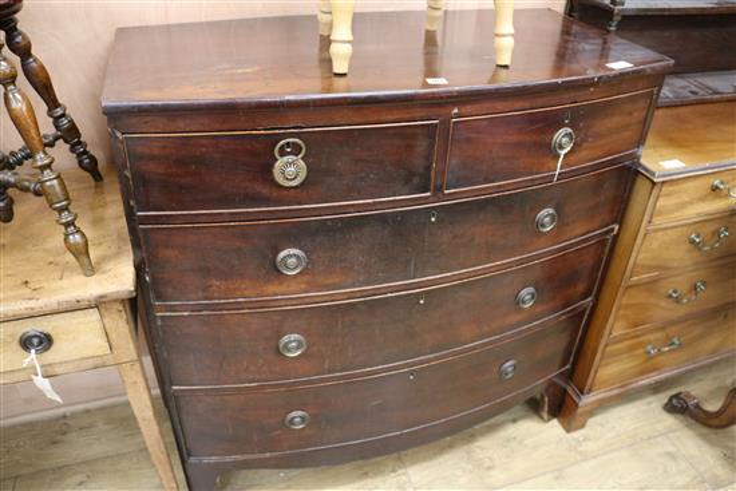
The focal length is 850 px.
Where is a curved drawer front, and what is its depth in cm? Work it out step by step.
Location: (374, 244)
Endpoints: (153, 276), (618, 208)
Size in pixels = sqrt((618 - 153)**2 + (276 - 208)**2) = 470 px
Real size ~ 91.7 cm
Distance = focal length * real size / size in pixels = 850 * 91.7 / 470 = 165.8 cm
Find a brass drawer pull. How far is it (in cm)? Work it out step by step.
Location: (289, 163)
Endpoints: (289, 186), (291, 138)
Size in pixels = sqrt((291 - 289)**2 + (186 - 138)**2) = 48 px
Real size ~ 8.5 cm
Distance = focal length * real size / size in pixels = 850 * 8.5 / 48 = 150.5 cm
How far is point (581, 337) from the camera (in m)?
2.158
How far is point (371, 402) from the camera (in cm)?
190.4
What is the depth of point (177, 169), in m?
1.479
